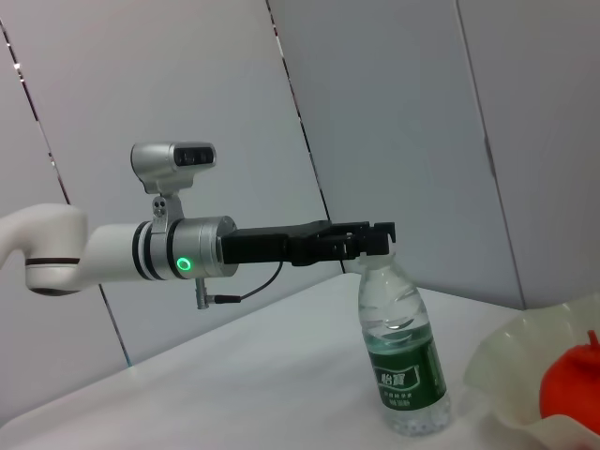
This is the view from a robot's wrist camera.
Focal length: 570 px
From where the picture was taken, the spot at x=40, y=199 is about 80.3cm away.
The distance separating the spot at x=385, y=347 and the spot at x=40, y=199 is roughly 56.4cm.
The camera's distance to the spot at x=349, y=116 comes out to 85.9cm.
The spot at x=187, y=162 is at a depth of 53.3cm.
